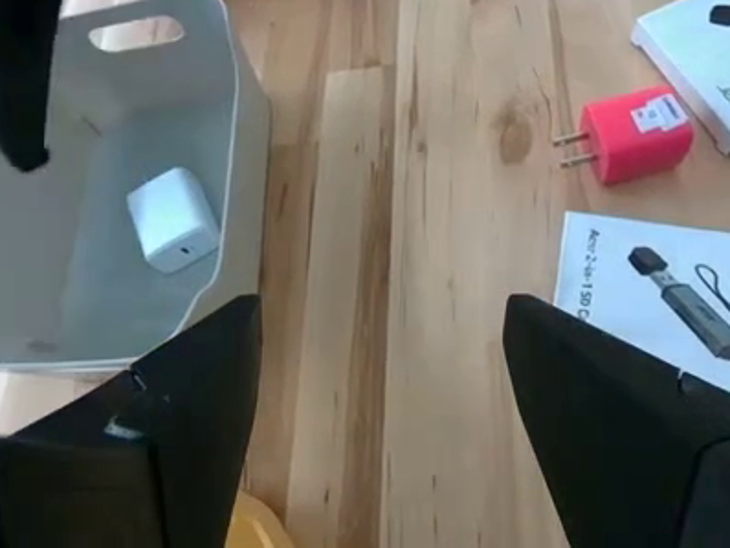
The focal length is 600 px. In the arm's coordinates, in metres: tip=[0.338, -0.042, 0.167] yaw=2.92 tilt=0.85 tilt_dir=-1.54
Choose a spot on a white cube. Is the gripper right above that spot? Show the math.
White cube: at (173, 219)
Spot straight below the gripper: (476, 439)
Offset right in the picture ≈ -0.149 m
Offset up in the picture ≈ 0.116 m
Picture right, in the arm's axes = (cos(yaw), sin(yaw)) = (cos(2.92), sin(2.92)) = (-0.976, 0.220)
Picture up, in the arm's axes = (-sin(yaw), cos(yaw)) = (-0.220, -0.976)
Move = offset right · picture right + offset up · picture up = -0.149 · (-0.976, 0.220) + 0.116 · (-0.220, -0.976) = (0.120, -0.146) m
Target = tip + move = (0.338, -0.042) + (0.120, -0.146) = (0.458, -0.188) m
Length of the move = √(0.120² + (-0.146)²) = 0.189 m
Lined up (within 0.02 m)? 0.189 ≥ 0.02, so no
